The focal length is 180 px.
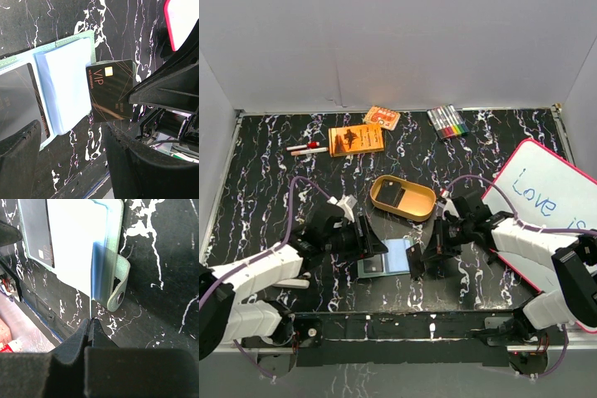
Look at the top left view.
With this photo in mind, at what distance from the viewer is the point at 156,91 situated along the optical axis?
0.225m

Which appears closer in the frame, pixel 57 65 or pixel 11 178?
pixel 11 178

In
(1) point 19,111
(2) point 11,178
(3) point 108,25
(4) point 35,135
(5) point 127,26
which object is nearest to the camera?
(2) point 11,178

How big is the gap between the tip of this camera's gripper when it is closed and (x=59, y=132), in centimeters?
5.8

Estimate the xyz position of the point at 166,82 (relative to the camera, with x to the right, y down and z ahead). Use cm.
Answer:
(7.6, -2.0, 22.0)

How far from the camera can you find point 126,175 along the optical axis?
0.083 m

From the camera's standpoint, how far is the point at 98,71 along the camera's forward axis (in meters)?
0.211

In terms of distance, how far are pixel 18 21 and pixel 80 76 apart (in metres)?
0.086

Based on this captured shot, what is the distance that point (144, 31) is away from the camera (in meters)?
0.315

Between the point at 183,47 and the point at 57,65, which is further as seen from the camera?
the point at 183,47

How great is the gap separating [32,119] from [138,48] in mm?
224

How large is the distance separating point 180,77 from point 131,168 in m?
0.168

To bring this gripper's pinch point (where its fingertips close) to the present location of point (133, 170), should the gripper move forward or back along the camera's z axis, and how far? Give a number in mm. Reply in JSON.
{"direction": "back", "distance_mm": 73}

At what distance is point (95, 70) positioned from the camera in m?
0.210

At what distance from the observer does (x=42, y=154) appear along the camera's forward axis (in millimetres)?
201

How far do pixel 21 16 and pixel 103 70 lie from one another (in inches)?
4.14

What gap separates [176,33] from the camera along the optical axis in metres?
0.346

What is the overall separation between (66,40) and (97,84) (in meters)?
0.065

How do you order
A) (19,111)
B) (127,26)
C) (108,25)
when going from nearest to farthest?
(19,111), (108,25), (127,26)

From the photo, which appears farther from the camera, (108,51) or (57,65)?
(108,51)

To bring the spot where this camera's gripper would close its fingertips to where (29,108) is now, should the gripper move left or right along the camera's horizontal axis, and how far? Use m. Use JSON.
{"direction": "left", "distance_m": 0.041}

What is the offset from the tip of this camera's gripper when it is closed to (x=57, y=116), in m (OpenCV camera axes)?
(-0.022, 0.000, 0.041)

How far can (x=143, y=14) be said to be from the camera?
29.7 cm

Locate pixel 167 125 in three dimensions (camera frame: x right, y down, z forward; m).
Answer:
(0.167, 0.064, 0.475)

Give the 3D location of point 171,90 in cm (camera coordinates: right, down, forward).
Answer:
(8.3, -1.0, 22.2)

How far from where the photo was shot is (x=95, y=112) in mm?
241

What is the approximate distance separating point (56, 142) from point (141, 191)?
0.538ft
